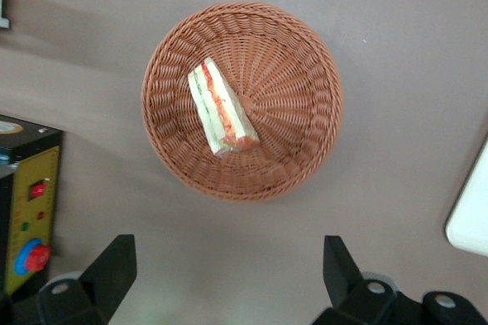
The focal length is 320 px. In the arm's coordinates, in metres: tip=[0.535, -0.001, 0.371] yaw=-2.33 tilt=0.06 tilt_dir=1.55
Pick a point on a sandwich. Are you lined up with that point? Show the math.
Sandwich: at (229, 131)
Spot straight below the gripper: (255, 130)
Offset right in the image ≈ -0.031 m
Offset up in the image ≈ 0.009 m
Image right, in the arm's axes = (cos(yaw), sin(yaw)) = (cos(-2.33), sin(-2.33)) = (-0.688, -0.725)
Image up, in the arm's axes = (-sin(yaw), cos(yaw)) = (0.725, -0.688)
Move = offset right × image right + offset up × image up = -0.031 × (-0.688, -0.725) + 0.009 × (0.725, -0.688) = (0.028, 0.016) m
New position = tip + move = (0.535, -0.001) + (0.028, 0.016) = (0.563, 0.015) m
Distance to move = √(0.028² + 0.016²) = 0.032 m
Lined up (within 0.02 m)? 0.032 ≥ 0.02, so no
